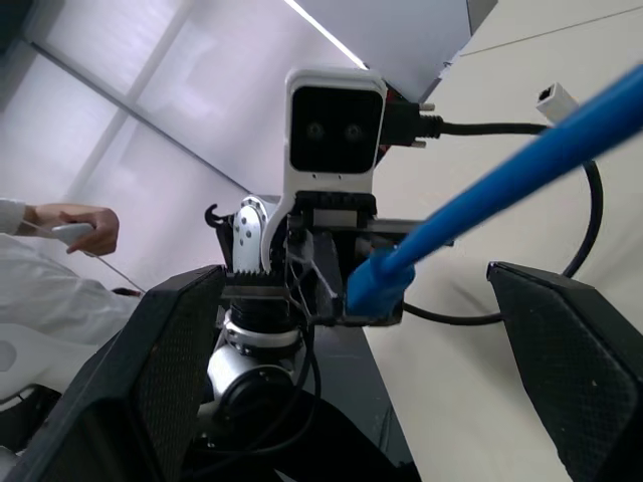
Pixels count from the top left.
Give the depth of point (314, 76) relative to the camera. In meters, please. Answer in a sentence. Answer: Relative to the camera, point (314, 76) sits at a depth of 0.170m.
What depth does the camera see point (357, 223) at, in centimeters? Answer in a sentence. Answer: From the lens, point (357, 223) is about 18.2cm away.
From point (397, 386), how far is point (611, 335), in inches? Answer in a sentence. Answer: The 3D distance between point (397, 386) and point (611, 335) comes to 10.8in.
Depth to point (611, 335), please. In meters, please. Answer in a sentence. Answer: Point (611, 335) appears at a camera distance of 0.063m.
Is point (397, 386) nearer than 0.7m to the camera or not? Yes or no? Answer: Yes
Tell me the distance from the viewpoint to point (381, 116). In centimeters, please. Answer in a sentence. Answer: Point (381, 116) has a depth from the camera of 17.7cm.
